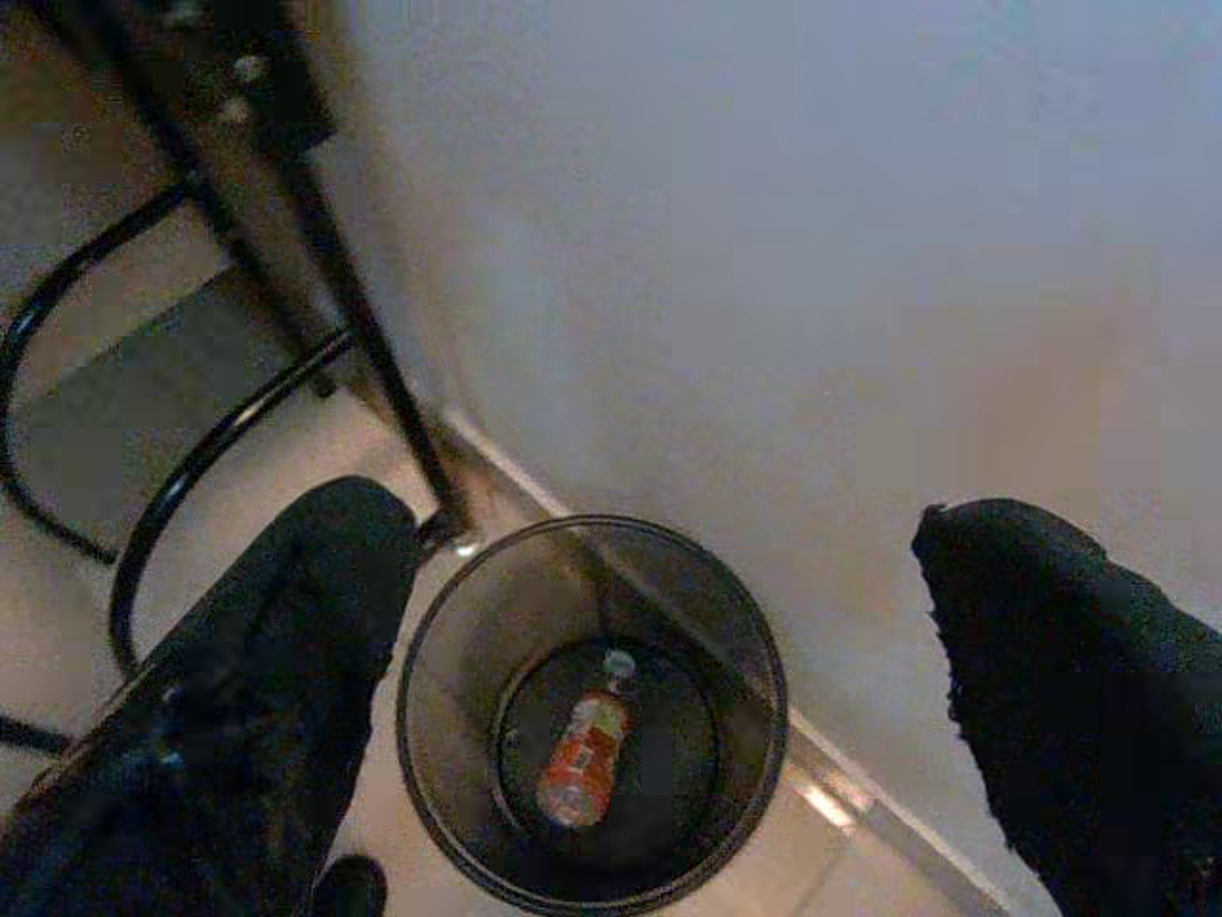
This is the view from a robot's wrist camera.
Tip to tip, the bottle measures about 6.1 in.
In reality, the bottle is 1.9 in wide.
The distance between the camera and the bottle comes out to 24.9 in.
